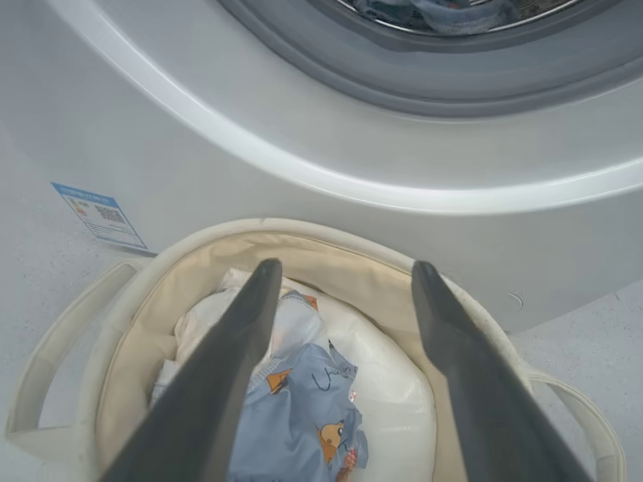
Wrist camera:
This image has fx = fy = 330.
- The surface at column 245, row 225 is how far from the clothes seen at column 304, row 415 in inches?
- 6.7 in
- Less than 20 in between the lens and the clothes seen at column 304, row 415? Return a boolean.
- true
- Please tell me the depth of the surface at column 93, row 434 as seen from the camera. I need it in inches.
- 8.6 in
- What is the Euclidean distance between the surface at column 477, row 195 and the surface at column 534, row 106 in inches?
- 3.4 in
